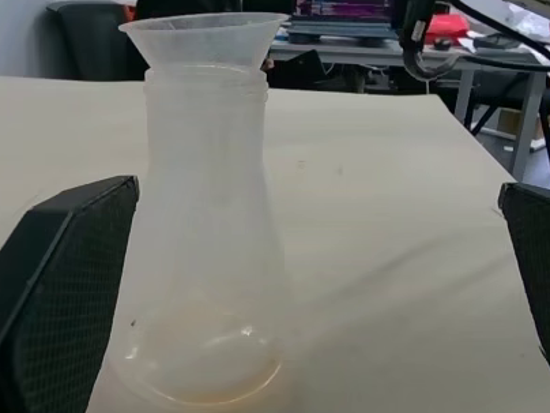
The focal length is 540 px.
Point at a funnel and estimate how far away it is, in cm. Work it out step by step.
Location: (234, 40)
Endpoints: (135, 44), (273, 40)
Apparent span = √((273 − 135)² + (44 − 40)²) = 138 px
Actual span ≈ 4.3 cm
Distance = focal length × actual span / apparent span = 540 × 4.3 / 138 = 16.8 cm
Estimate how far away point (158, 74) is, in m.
0.167
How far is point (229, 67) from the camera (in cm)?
16.4
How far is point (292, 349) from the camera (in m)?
0.244
